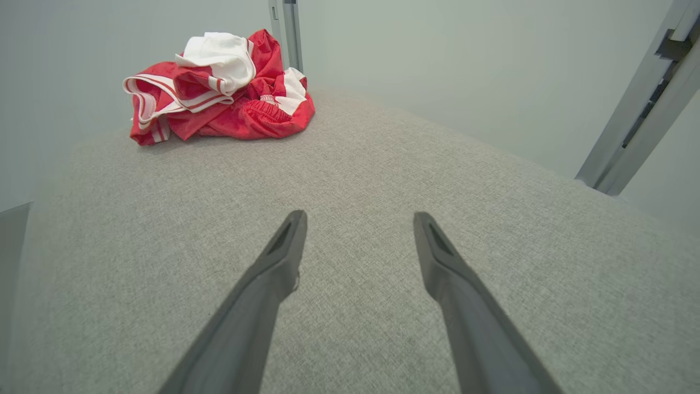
The spot at pixel (378, 19) has a depth from the camera of 70.2 centimeters.
The image puts the spot at pixel (608, 142) at a depth of 45.6 centimeters.
Ranking the spot at pixel (501, 249) and the spot at pixel (633, 381) by depth, the farther comes out as the spot at pixel (501, 249).
